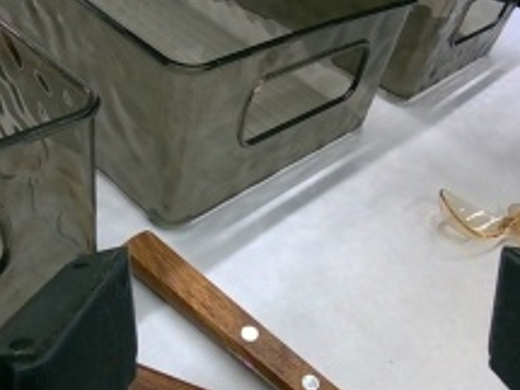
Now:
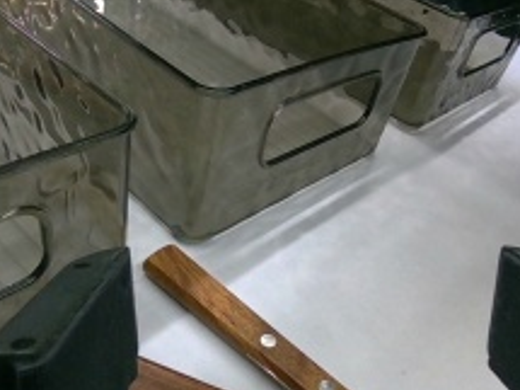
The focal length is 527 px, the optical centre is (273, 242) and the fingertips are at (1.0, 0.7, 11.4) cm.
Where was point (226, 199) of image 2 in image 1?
[205, 181]
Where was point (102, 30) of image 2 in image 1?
out of view
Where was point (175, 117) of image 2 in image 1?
[146, 94]
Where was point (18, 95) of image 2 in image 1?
out of view
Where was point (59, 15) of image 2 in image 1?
out of view
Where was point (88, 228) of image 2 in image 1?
[56, 218]
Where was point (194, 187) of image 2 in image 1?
[170, 168]
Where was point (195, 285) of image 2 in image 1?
[172, 275]
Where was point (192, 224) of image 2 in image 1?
[169, 207]
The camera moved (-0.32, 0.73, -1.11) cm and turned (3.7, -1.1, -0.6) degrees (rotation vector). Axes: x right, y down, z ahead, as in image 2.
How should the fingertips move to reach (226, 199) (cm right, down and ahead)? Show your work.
In image 1: (205, 181)
Lens distortion: small
With the camera's turn undone = (205, 181) rotated by (-3.7, 1.1, 0.6) degrees = (216, 215)
Parallax in y = 215 - 199 = 16 px
Pixels from centre = 215 - 242 = -27 px
Depth = (focal length * move down - pixels from centre * move ahead) / parallax = (527 * 0.73 - (-27) * (-1.11)) / 16 = (384.71 - 29.97) / 16 = 354.74 / 16 = 22.2 cm
Right of the camera = (x - centre x) * depth / focal length = (226 - 273) * 22.2 / 527 = -2.0 cm
Down from the camera = (y - centre y) * depth / focal length = (199 - 242) * 22.2 / 527 = -1.8 cm
From the fingertips = (right, down, depth) - fingertips = (-2.0, -1.8, 22.2) - (1.0, 0.7, 11.4) = (-3.0, -2.5, 10.8) cm
Between the fingers? no
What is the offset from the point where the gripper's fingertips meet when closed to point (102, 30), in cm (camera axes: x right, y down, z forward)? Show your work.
In image 1: out of view, so can't triangulate
Estimated depth ~ 20.6 cm
Right of the camera = (x - centre x) * depth / focal length = (102 - 273) * 20.6 / 527 = -6.7 cm
Down from the camera = (y - centre y) * depth / focal length = (30 - 242) * 20.6 / 527 = -8.3 cm
From the fingertips = (right, down, depth) - fingertips = (-6.7, -8.3, 20.6) - (1.0, 0.7, 11.4) = (-7.7, -9.0, 9.2) cm
Between the fingers? no
